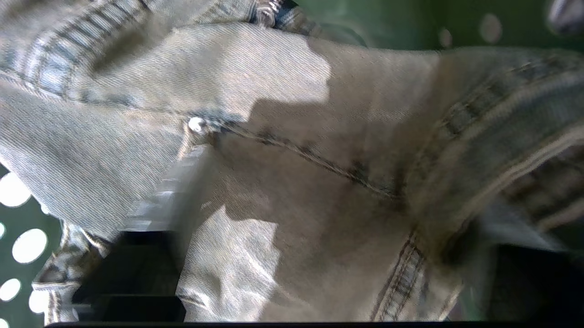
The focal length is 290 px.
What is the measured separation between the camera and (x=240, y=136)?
5.76 inches

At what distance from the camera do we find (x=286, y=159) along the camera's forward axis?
14.6 cm

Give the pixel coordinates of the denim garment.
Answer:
[255, 77]

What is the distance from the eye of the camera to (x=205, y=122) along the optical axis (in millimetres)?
144

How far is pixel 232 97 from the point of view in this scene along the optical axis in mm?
151
